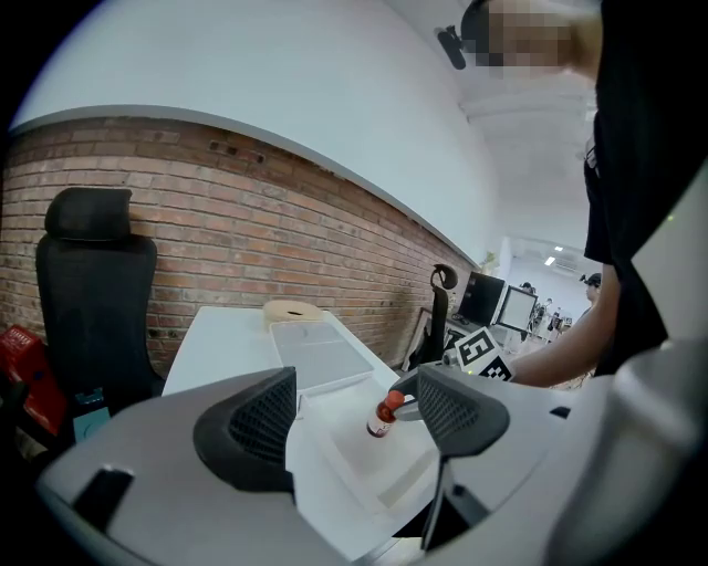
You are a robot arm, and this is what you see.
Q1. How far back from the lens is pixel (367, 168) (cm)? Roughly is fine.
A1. 69

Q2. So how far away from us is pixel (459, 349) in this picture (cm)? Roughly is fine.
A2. 24

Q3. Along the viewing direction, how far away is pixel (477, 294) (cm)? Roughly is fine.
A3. 143

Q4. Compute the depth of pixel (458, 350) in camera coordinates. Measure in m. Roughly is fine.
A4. 0.24

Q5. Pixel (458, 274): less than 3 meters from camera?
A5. Yep

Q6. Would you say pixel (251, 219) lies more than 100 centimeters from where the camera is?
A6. Nope

